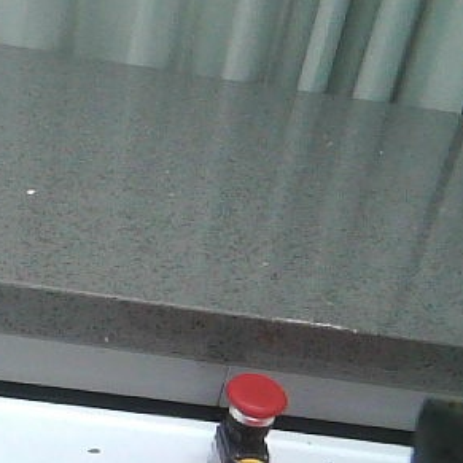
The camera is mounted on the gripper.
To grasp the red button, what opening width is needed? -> approximately 3.7 cm
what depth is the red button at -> approximately 48.5 cm
